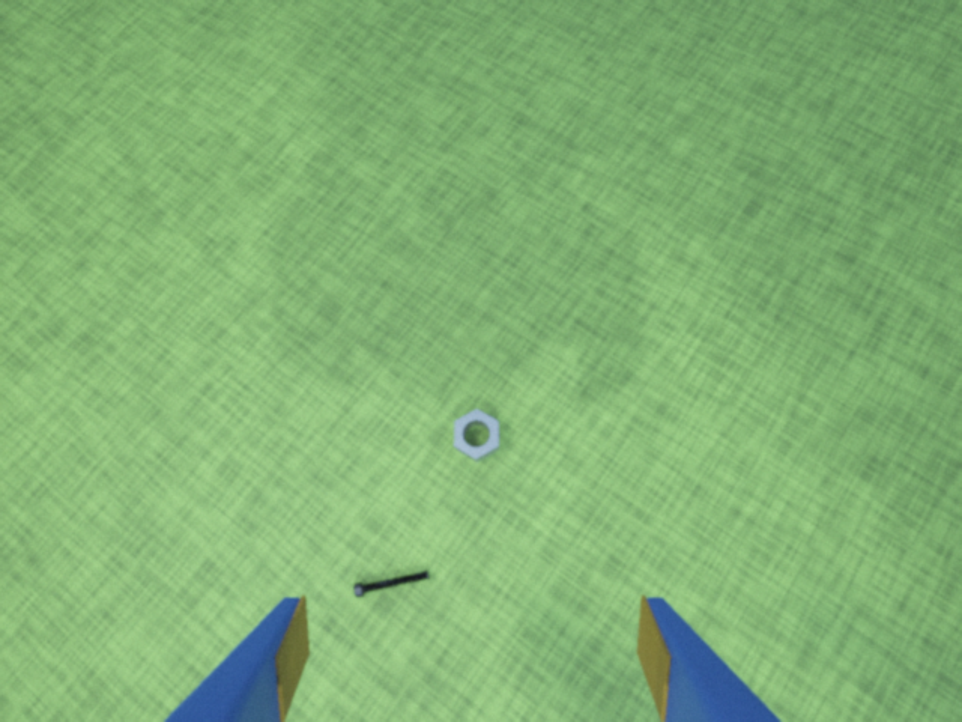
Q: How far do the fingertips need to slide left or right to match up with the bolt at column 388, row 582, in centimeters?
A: left: 3.6 centimeters
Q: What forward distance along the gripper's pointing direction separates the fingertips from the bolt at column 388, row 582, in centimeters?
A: approx. 9.0 centimeters
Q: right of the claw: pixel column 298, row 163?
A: nope
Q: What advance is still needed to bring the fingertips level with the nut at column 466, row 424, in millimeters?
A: approx. 120 millimeters
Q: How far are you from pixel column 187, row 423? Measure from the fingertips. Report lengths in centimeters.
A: approx. 19.3 centimeters
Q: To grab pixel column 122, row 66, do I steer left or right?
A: left
